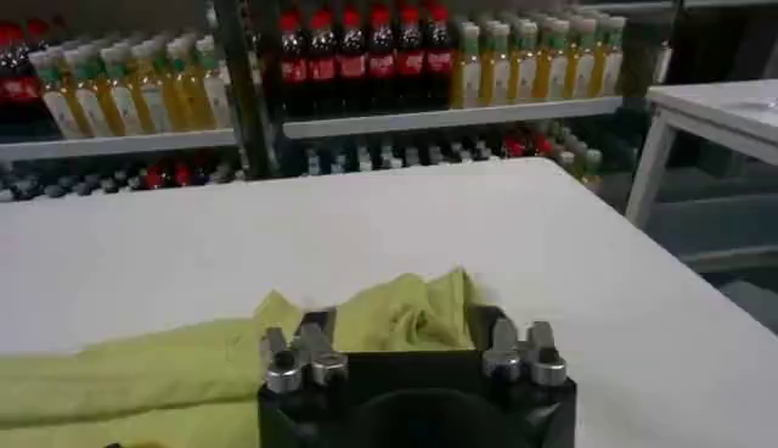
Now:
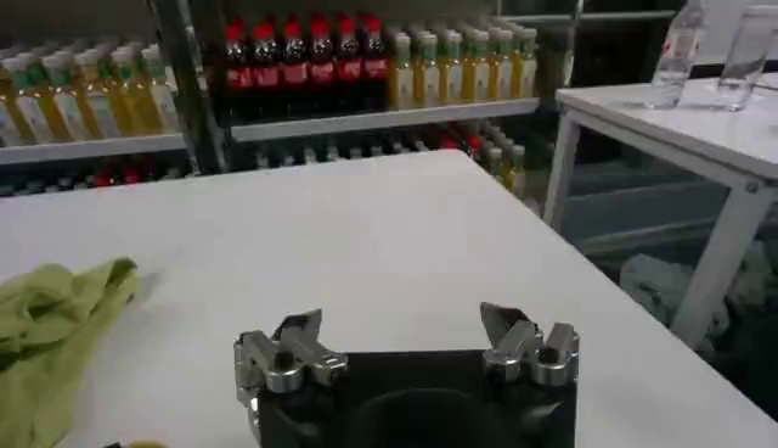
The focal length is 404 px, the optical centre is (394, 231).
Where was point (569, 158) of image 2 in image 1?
[658, 166]
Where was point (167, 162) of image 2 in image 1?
[218, 158]
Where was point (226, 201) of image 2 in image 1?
[277, 212]
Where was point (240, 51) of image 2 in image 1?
[295, 43]
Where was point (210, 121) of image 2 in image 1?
[263, 116]
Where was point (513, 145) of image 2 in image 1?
[587, 149]
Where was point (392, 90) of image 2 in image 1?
[456, 87]
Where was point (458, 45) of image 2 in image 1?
[533, 36]
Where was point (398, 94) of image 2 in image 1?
[462, 91]
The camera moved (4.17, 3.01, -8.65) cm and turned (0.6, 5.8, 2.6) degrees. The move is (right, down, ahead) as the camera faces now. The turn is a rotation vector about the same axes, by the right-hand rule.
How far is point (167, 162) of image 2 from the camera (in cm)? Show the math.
In image 1: (218, 158)
Lens distortion: small
Without the rotation = (218, 158) rotated by (-0.6, -5.8, -2.6) degrees = (164, 168)
Shift in y = 168 - 162 = 6 px, too small to triangulate
Depth by eye ≈ 122.8 cm
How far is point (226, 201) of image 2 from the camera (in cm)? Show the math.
In image 1: (277, 212)
Lens distortion: small
Without the rotation = (277, 212) rotated by (-0.6, -5.8, -2.6) degrees = (231, 222)
Shift in y = 222 - 201 = 21 px
Pixels from centre = 222 - 231 = -9 px
Depth = (focal length · move down - pixels from centre · move ahead) / shift = (404 · 3.01 - (-9) · (-8.65)) / 21 = (1216.04 - 77.85) / 21 = 1138.19 / 21 = 54.2 cm
